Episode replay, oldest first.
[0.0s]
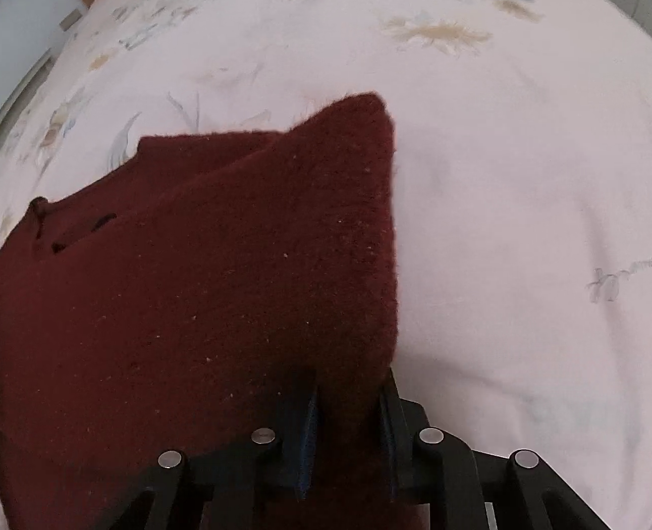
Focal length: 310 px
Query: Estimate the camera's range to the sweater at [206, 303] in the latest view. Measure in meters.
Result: 0.125 meters.
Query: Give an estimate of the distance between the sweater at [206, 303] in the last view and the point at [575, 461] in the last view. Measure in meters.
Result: 0.177 meters.
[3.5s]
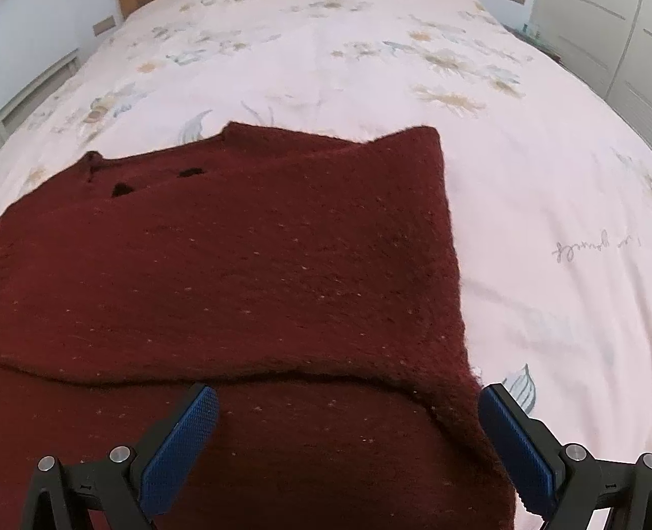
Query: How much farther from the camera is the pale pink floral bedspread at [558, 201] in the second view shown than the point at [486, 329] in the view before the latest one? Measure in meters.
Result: 0.092 meters.
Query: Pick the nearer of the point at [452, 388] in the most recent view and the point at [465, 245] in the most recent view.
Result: The point at [452, 388] in the most recent view.
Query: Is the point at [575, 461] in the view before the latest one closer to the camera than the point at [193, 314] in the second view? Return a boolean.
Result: True
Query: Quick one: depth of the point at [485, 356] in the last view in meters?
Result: 0.144 meters.
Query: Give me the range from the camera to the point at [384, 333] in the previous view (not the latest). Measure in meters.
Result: 0.102 meters.
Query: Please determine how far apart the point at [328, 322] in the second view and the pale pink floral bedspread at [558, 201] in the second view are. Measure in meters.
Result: 0.217 meters.
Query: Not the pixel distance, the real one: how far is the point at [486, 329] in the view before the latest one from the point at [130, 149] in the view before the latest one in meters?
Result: 0.268 meters.
